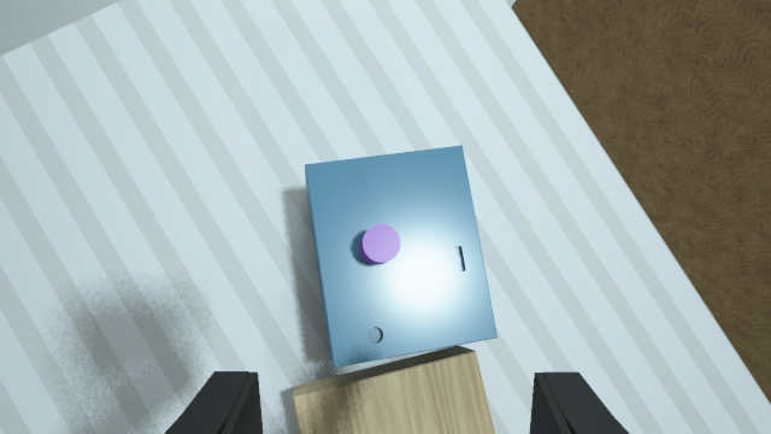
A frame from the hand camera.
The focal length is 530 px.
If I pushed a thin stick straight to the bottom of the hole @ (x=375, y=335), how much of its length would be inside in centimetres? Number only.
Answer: 0.5
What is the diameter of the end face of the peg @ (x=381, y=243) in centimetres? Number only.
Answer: 2.0
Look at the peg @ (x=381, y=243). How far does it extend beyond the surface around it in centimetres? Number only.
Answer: 2.0
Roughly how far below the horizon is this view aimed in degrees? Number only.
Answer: 78
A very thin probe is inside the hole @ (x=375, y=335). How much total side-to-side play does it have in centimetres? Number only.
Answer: 0.9
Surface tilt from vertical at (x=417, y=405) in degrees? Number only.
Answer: 90
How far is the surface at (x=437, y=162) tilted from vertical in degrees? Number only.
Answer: 90
